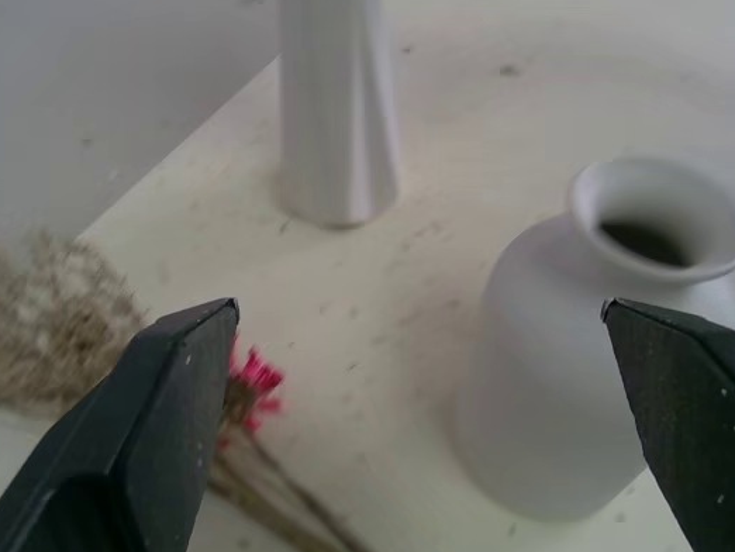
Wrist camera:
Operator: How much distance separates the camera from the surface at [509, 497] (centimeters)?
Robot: Maybe 21.0cm.
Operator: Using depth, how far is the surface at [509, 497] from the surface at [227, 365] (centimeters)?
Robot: 15.2cm
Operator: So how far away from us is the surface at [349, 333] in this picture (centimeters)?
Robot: That's 27.5cm.
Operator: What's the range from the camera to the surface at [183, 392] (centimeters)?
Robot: Approximately 7.5cm.
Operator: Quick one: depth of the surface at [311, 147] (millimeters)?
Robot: Depth: 285mm.
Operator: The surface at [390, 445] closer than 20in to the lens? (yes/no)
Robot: Yes
